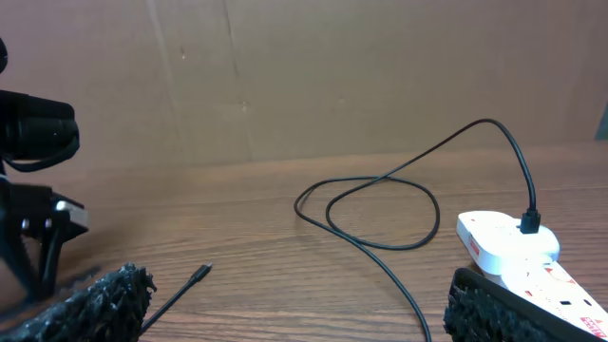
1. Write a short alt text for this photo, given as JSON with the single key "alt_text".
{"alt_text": "A looped cord on a wooden surface, with one end attached to a white object, and dark robot parts at the edges of the view."}
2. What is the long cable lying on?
The long cable is lying on a brown wooden surface.
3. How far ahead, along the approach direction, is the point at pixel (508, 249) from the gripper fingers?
149 millimetres.
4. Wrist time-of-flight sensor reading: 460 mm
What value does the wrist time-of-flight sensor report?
The wrist time-of-flight sensor reports 460 mm.
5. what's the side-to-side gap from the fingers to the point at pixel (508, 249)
Right by 185 millimetres.
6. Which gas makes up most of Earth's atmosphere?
Nitrogen makes up most of Earth's atmosphere.
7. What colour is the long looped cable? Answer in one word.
Black
